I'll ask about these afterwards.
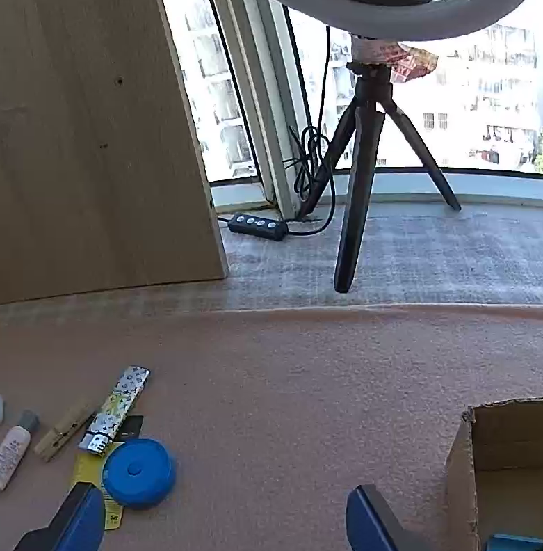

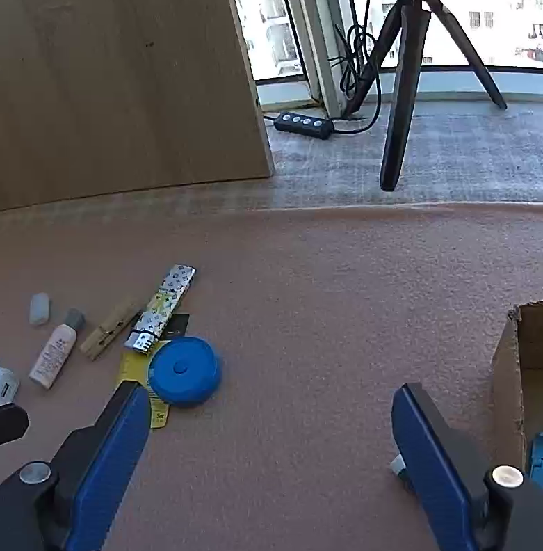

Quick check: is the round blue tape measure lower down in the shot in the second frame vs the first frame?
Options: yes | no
no
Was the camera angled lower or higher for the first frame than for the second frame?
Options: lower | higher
higher
